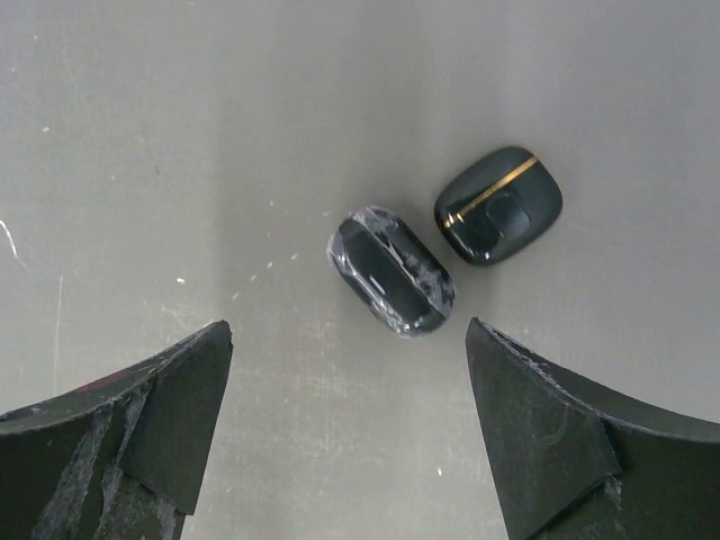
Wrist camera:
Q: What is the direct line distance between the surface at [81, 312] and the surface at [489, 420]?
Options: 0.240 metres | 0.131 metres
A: 0.240 metres
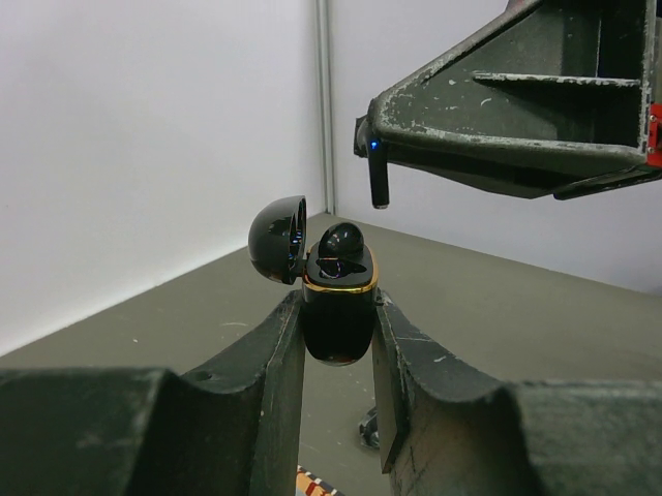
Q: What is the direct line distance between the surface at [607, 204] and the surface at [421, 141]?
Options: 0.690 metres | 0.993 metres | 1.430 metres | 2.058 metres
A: 0.690 metres
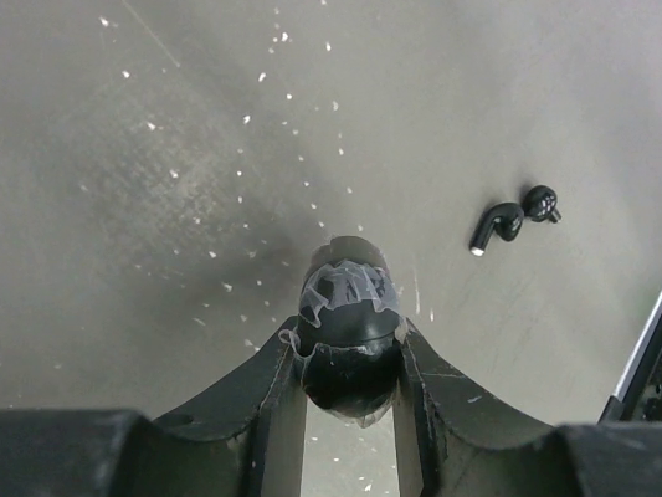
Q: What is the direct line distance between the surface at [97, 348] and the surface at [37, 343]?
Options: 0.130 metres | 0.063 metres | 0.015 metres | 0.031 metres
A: 0.015 metres
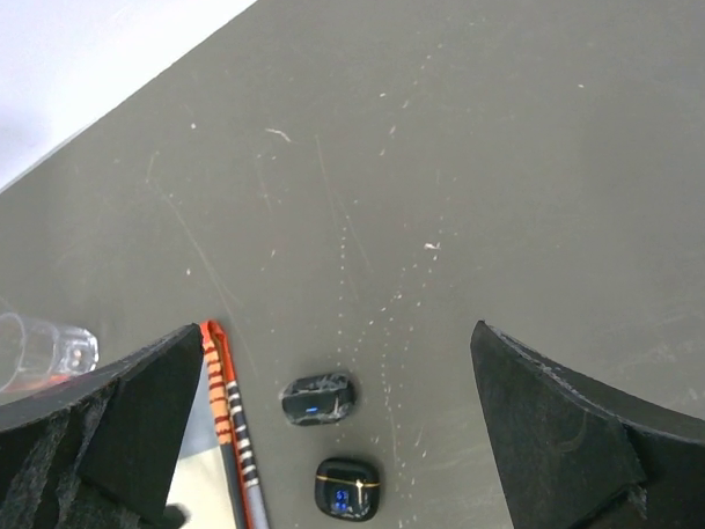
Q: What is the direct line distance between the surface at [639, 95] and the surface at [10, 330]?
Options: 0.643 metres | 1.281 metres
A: 0.643 metres
